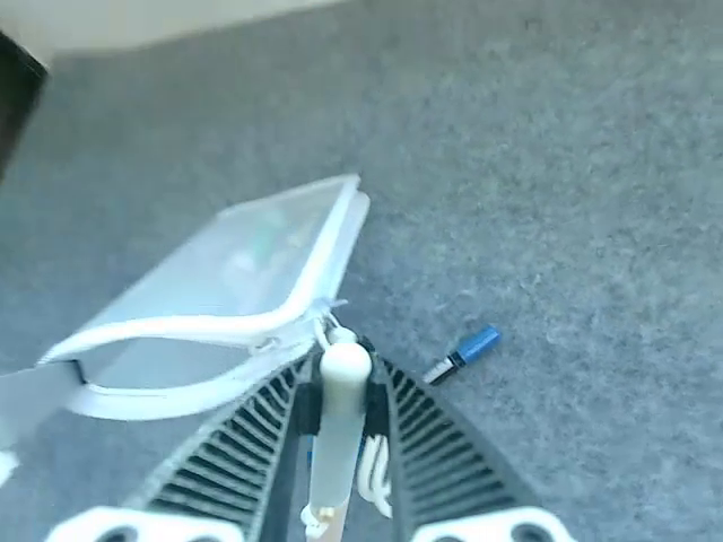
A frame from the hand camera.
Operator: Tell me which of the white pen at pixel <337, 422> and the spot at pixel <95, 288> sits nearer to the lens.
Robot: the white pen at pixel <337, 422>
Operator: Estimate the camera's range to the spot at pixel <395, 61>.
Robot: 41.6 centimeters
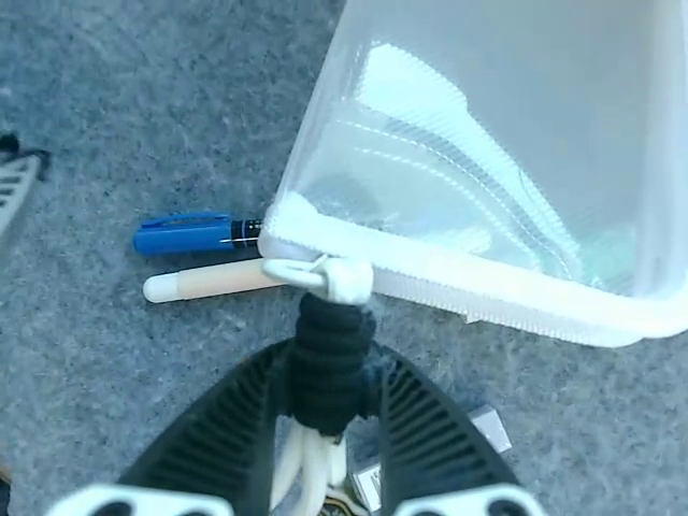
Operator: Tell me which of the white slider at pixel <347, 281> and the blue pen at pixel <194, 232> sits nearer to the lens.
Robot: the white slider
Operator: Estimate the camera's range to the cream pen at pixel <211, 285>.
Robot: 19.4 centimeters
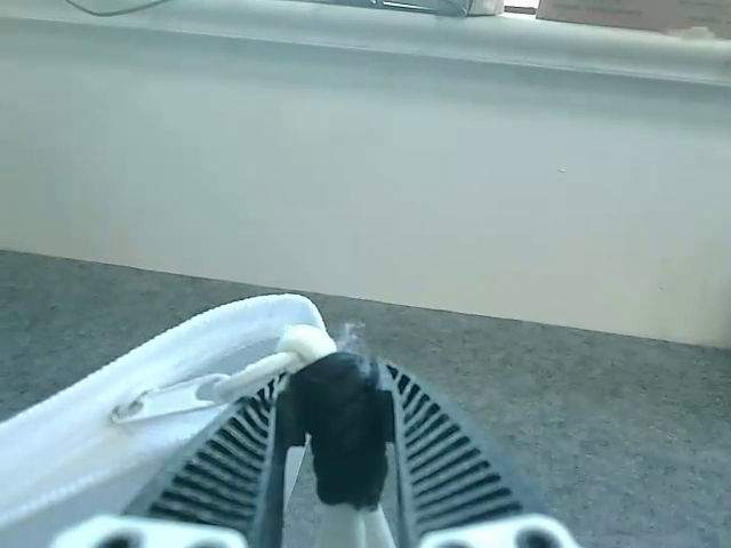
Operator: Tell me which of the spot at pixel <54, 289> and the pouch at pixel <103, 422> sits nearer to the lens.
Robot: the pouch at pixel <103, 422>
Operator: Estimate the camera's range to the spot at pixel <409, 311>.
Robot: 55.6 centimeters
